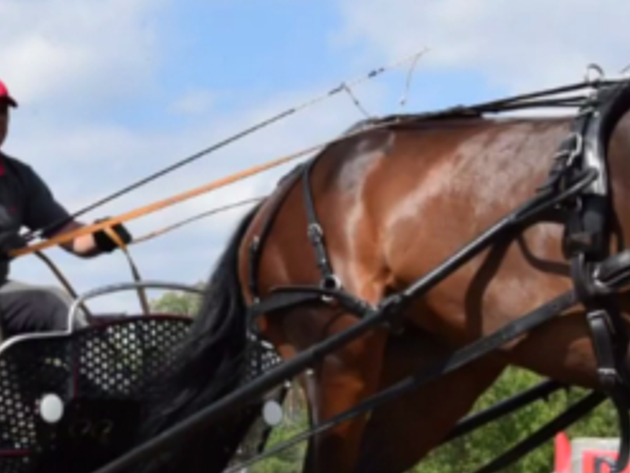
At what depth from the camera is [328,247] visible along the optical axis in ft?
20.5

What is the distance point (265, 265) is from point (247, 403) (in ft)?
1.85

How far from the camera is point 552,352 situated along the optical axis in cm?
550

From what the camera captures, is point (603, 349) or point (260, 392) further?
point (260, 392)

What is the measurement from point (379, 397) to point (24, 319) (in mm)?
1547

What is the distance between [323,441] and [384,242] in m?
0.75

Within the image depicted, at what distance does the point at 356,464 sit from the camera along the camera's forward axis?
21.3ft

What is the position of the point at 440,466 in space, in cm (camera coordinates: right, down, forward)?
(173, 318, 2639)

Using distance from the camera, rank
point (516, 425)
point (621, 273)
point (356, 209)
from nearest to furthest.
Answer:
point (621, 273), point (356, 209), point (516, 425)

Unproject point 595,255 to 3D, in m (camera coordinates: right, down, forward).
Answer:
(0.77, 0.05, 5.26)

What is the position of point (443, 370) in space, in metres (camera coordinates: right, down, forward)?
(0.38, 0.39, 5.63)

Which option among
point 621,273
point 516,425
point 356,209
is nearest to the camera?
point 621,273

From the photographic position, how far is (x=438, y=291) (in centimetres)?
581

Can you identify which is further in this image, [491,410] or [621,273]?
[491,410]

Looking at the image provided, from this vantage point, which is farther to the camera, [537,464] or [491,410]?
[537,464]

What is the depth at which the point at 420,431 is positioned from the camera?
651 cm

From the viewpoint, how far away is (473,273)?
18.7 feet

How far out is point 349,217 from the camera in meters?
6.19

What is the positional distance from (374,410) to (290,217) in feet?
2.35

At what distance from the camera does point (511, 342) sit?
18.0 feet

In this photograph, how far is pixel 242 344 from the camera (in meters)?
6.64

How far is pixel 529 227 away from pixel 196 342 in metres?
1.56

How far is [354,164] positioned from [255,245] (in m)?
0.55
